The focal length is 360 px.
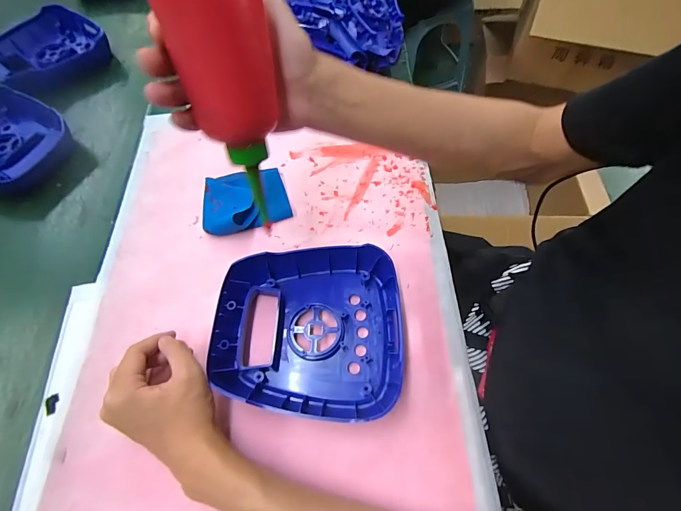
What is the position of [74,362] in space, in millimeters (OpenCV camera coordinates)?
(-272, 110, 368)

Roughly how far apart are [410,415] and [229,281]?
0.719 feet

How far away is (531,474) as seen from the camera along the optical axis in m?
0.264

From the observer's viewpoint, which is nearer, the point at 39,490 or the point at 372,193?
the point at 39,490

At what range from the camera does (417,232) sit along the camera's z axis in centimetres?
42.7

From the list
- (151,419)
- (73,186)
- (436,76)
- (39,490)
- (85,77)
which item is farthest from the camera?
(436,76)

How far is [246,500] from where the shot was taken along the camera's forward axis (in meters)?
0.264

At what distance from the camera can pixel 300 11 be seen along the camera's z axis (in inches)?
21.27

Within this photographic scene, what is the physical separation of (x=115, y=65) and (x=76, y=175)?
243 millimetres

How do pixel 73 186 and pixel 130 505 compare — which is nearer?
pixel 130 505

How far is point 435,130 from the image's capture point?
319mm

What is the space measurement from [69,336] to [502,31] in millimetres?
1512

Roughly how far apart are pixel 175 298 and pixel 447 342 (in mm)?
297

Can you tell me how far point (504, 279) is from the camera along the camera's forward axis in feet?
1.582

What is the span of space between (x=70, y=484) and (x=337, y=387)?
25.0cm

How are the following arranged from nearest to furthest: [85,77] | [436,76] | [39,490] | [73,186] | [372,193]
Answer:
1. [39,490]
2. [372,193]
3. [73,186]
4. [85,77]
5. [436,76]

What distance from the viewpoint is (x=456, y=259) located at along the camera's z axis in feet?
1.758

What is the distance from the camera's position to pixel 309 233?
0.433 metres

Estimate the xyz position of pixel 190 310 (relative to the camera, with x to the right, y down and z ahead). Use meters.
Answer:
(-0.164, 0.060, 0.392)

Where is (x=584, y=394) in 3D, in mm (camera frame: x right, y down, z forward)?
(174, 99, 257)

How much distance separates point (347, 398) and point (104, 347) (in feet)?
0.845

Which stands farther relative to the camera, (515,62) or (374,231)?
(515,62)

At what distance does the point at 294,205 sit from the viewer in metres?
0.452
